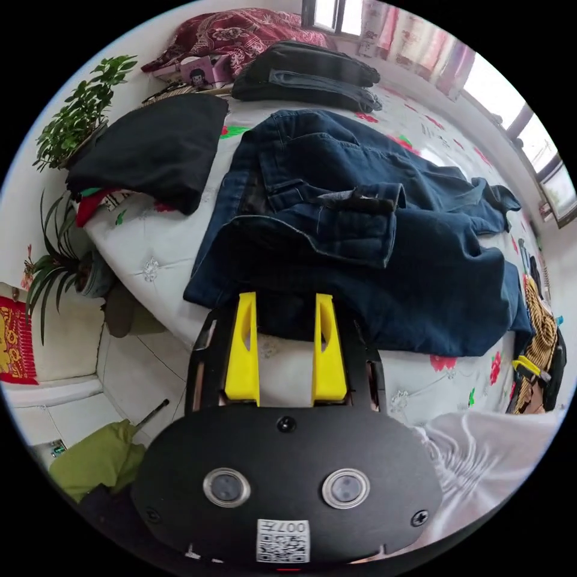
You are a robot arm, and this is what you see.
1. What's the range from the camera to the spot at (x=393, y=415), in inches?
6.0 inches
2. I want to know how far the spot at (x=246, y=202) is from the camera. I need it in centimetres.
19.2 centimetres
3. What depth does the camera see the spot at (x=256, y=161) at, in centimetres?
19.6 centimetres
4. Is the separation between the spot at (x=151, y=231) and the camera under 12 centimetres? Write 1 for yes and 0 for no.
0
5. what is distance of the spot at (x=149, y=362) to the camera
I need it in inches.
32.9 inches
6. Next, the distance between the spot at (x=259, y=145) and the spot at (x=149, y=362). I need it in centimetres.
128.5 centimetres
